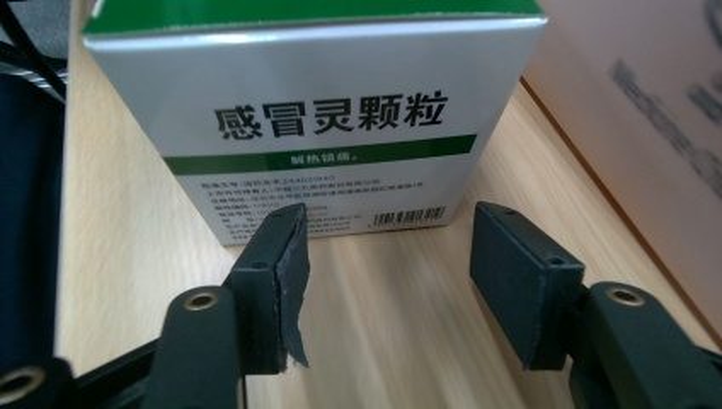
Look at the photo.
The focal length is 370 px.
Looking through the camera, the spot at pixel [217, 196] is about 8 cm away.
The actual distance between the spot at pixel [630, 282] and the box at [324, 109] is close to 12 cm.
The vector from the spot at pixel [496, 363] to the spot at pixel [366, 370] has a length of 4 cm.
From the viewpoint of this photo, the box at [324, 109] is 6 cm away.
